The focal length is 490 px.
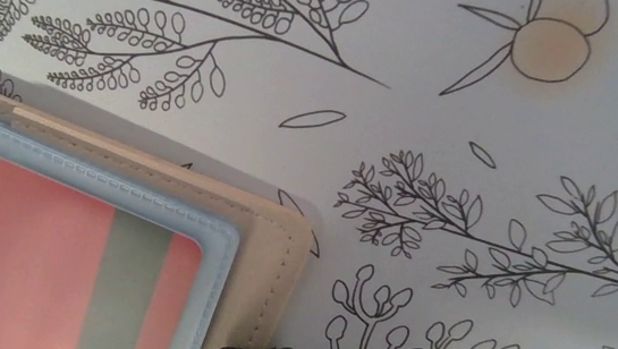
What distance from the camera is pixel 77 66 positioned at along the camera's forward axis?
3.33 inches

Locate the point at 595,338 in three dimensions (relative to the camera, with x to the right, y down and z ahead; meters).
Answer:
(0.049, 0.028, 0.088)

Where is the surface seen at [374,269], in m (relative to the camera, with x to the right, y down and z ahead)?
(0.012, 0.017, 0.089)

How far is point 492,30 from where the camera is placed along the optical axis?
78 millimetres

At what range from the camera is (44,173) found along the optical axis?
0.083 metres

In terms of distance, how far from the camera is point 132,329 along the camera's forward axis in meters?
0.088

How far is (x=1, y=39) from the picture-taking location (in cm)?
8.4

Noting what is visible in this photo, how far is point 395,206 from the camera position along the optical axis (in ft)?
0.281

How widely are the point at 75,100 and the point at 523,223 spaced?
3.20 inches

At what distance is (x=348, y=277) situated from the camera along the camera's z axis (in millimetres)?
89

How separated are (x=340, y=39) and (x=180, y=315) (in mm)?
56

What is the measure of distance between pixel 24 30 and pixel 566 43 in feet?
0.294

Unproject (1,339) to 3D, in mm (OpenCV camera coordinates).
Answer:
(-62, 33, 90)

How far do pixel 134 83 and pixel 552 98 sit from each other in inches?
2.69

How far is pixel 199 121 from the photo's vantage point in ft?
0.279

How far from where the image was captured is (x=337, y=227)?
3.44 inches

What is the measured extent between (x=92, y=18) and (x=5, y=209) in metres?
0.038

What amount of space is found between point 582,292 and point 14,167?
101mm
